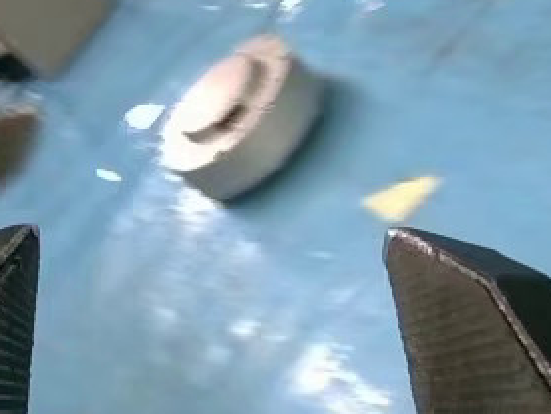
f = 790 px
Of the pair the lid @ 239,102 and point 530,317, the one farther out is the lid @ 239,102.
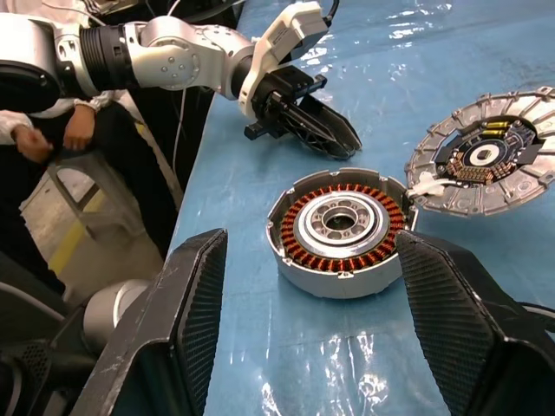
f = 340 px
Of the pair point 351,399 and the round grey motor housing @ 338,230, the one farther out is the round grey motor housing @ 338,230.
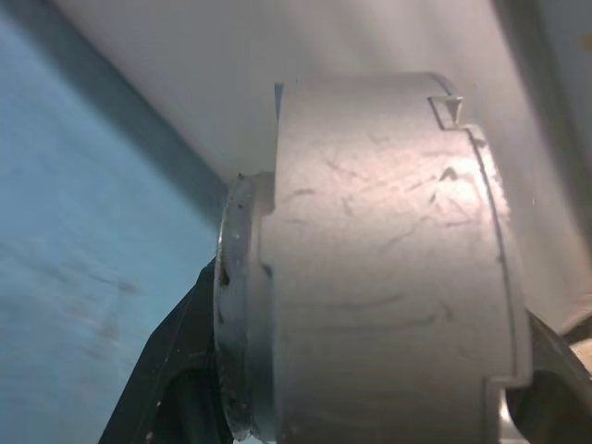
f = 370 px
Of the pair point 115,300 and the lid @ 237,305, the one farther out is point 115,300.
